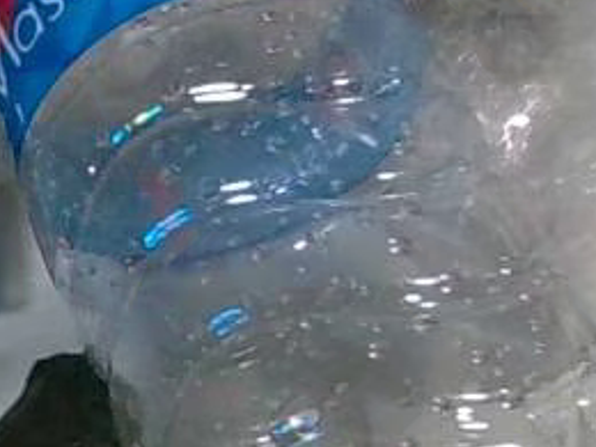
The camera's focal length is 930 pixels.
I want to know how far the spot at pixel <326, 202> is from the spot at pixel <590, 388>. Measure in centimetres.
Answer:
3.0
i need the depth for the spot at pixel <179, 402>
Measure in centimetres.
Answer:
7.9
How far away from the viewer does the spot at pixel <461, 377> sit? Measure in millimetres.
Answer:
80
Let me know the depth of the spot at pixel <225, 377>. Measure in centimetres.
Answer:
7.8
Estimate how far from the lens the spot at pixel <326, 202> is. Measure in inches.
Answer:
3.4
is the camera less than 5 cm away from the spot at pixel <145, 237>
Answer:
Nope.
